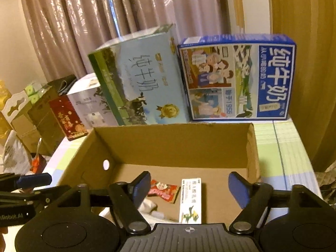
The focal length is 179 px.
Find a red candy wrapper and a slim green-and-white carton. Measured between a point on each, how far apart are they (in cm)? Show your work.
Red candy wrapper: at (164, 190), depth: about 35.2 cm
Slim green-and-white carton: at (191, 201), depth: about 31.0 cm
Difference in the image plane: about 5.5 cm
Depth difference = 35.2 - 31.0 = 4.2 cm
Distance = sqrt(difference in the image plane^2 + depth difference^2) = sqrt(5.5^2 + 4.2^2) = 6.9 cm
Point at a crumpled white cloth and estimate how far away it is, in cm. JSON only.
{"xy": [148, 205], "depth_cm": 32.1}
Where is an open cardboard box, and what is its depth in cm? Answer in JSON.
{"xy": [173, 143], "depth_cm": 34.5}
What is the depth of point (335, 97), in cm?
49.3
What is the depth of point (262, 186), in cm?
8.8
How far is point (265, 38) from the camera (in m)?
0.35
